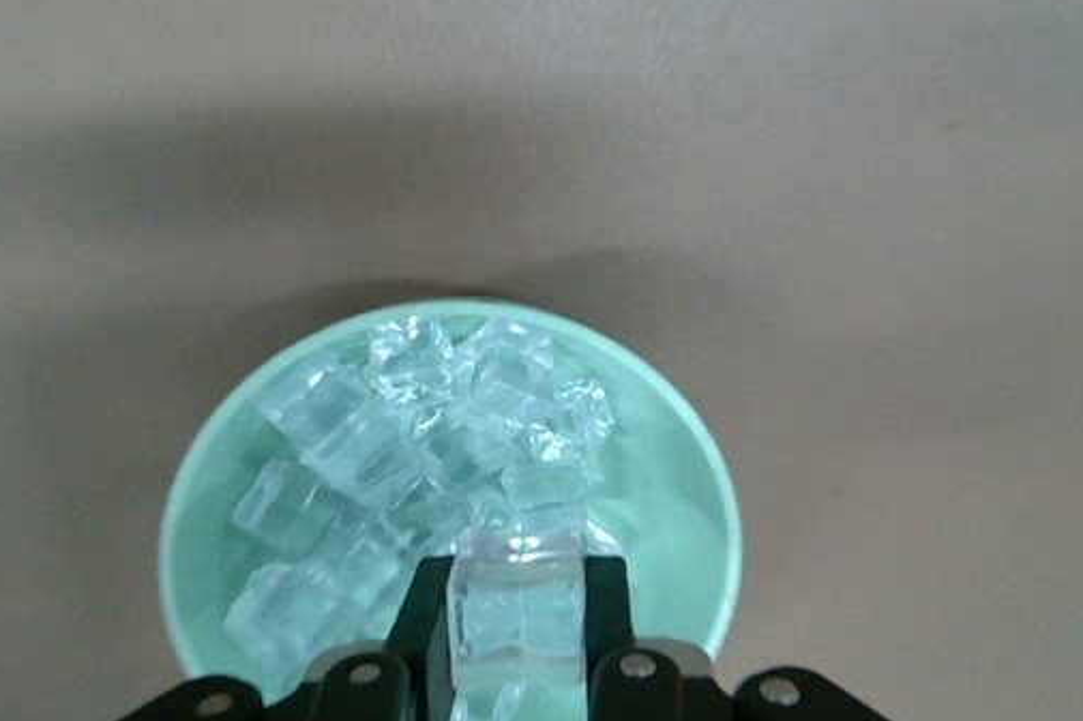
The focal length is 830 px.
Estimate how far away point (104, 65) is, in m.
0.202
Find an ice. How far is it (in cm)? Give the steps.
Location: (286, 509)
Endpoints: (254, 484), (320, 532)
Span in the image = √((320 - 254)² + (532 - 484)²) = 82 px
Real span ≈ 2.0 cm
Distance = focal length × real span / span in the image = 830 × 2.0 / 82 = 20.2 cm
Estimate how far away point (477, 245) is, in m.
0.222
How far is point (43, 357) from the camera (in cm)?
21.8
